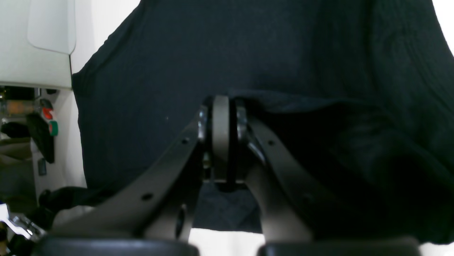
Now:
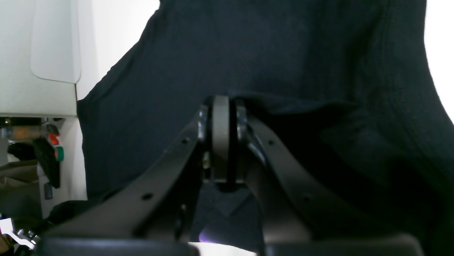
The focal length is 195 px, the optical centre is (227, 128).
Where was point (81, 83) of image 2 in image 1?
[75, 54]
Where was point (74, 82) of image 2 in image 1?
[69, 53]
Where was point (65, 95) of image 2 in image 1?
[59, 66]
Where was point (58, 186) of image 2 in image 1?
[52, 161]
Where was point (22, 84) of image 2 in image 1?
[16, 52]
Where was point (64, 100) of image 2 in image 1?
[58, 71]
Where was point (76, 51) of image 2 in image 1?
[71, 20]
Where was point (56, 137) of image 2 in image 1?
[50, 111]
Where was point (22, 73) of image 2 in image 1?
[16, 40]
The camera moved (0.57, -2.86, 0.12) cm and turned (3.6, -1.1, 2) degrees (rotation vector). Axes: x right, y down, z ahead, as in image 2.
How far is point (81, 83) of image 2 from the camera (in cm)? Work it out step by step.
In image 1: (75, 54)
Lens distortion: small
Without the rotation = (75, 54) rotated by (-3.6, 1.1, -2) degrees = (82, 74)
Shift in y = 74 − 83 = -9 px, too small to triangulate
Estimated depth ≈ 55.4 cm
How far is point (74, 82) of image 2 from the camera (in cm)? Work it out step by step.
In image 1: (69, 53)
Lens distortion: small
Without the rotation = (69, 53) rotated by (-3.6, 1.1, -2) degrees = (76, 73)
Shift in y = 73 − 82 = -9 px, too small to triangulate
Estimated depth ≈ 56.9 cm
